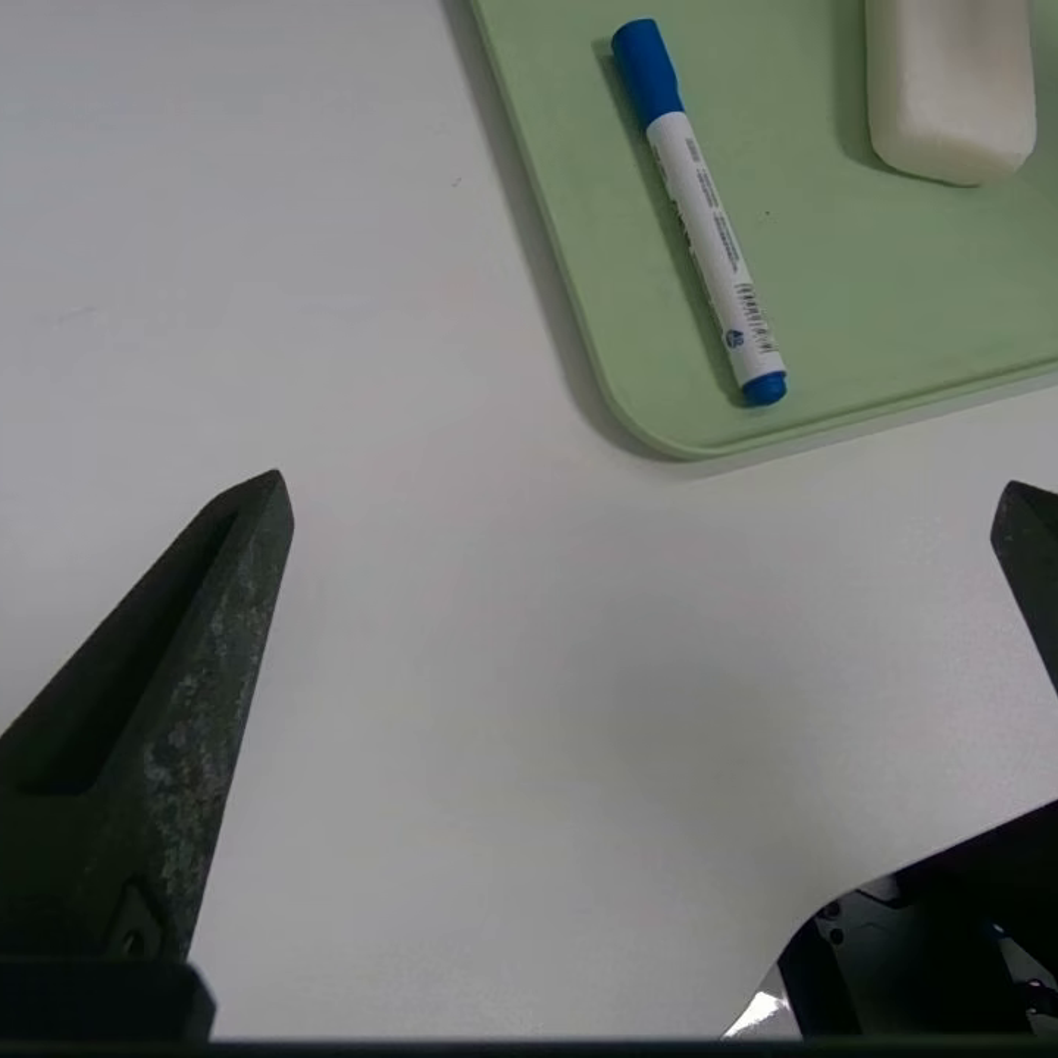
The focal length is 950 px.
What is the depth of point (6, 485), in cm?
26.4
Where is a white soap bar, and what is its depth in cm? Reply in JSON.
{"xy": [949, 46], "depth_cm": 35.1}
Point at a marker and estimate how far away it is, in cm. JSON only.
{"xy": [642, 60], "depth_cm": 33.1}
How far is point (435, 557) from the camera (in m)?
0.288
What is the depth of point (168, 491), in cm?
27.4
